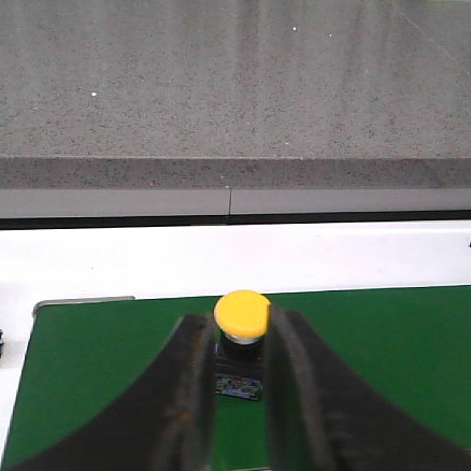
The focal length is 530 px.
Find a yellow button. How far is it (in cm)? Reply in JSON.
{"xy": [241, 312], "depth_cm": 26.2}
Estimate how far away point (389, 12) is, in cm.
102.2
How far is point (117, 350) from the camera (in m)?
0.396
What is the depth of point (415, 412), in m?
0.369
